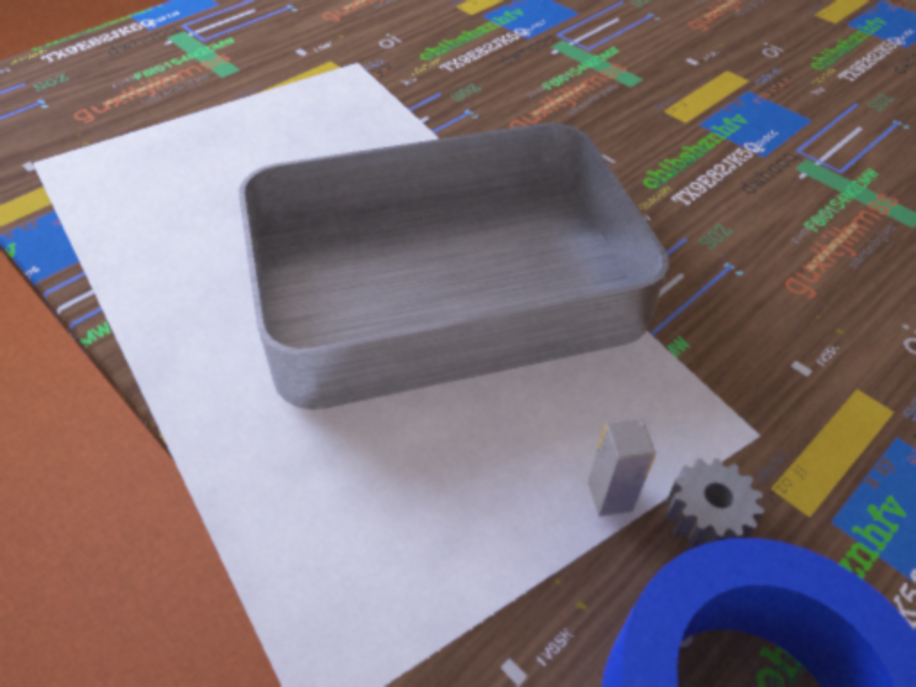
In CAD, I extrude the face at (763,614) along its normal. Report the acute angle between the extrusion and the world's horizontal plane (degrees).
0 degrees.
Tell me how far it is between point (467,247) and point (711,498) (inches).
8.2 inches.
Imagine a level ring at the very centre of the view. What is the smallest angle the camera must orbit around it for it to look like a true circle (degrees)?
40 degrees.
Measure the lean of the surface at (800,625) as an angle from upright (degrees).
0 degrees.
